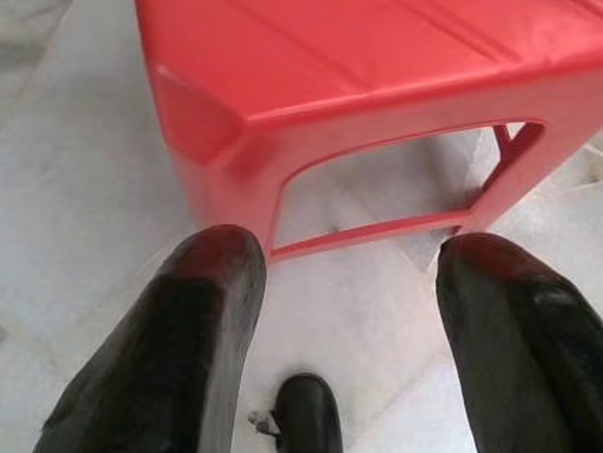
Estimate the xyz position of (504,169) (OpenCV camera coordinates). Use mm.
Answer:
(158, -44, 434)

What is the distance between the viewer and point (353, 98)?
0.24 m

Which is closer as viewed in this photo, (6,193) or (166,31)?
(166,31)

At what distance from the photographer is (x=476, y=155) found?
27.21 inches

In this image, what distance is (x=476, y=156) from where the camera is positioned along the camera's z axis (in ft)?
2.27

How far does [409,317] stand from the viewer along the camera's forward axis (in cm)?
65.9

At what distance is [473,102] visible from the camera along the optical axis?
9.91 inches

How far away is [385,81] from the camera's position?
0.24 meters

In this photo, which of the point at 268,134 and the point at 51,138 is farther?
the point at 51,138

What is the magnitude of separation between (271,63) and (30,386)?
1.808 feet

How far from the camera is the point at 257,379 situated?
64.6cm

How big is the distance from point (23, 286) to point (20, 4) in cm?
35.0

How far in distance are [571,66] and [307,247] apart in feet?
1.10

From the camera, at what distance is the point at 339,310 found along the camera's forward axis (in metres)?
0.66

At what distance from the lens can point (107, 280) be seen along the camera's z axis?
660 mm

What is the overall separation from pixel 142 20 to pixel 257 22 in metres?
0.05

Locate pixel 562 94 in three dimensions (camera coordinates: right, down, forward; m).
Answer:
(0.126, -0.064, 0.268)

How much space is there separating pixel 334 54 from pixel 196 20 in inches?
2.39

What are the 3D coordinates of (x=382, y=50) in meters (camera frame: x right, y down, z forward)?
(0.035, -0.076, 0.242)

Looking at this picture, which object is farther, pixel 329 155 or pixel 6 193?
pixel 6 193

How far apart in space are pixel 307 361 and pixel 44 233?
0.34 metres
